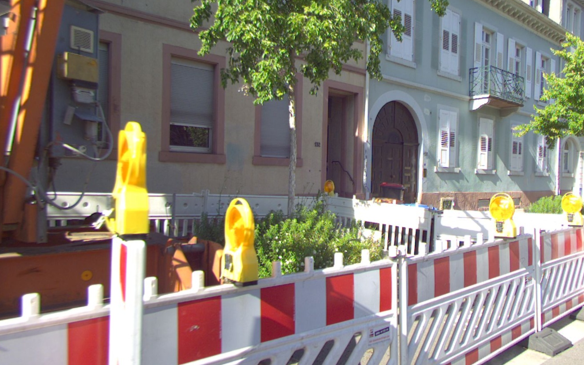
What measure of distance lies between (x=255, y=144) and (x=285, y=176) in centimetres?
114

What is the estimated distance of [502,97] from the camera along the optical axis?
632 inches

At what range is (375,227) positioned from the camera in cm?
755

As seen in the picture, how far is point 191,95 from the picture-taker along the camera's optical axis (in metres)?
9.88

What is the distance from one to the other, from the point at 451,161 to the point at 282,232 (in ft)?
37.0

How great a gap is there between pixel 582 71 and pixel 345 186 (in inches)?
354

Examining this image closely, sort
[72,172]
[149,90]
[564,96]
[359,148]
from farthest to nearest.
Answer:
[564,96], [359,148], [149,90], [72,172]

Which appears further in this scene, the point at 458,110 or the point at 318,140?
the point at 458,110

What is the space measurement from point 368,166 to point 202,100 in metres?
5.40

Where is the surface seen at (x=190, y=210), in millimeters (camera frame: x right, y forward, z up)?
(-1532, 6927, -417)

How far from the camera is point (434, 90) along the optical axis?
1491 centimetres

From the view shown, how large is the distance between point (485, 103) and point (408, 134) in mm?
4298

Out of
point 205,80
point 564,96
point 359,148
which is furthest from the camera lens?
point 564,96

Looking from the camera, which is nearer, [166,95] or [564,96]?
[166,95]

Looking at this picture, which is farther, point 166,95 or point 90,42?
point 166,95

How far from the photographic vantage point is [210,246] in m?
6.25

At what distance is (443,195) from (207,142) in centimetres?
904

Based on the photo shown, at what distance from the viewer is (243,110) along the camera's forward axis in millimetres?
10443

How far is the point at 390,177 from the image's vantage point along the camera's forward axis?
14.1 meters

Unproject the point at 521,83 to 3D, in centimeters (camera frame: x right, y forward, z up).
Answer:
(1037, 1907, 430)

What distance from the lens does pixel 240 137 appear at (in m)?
10.5

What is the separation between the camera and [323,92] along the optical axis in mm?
11885

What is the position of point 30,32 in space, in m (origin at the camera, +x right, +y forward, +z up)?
(-1.57, 2.81, 0.87)
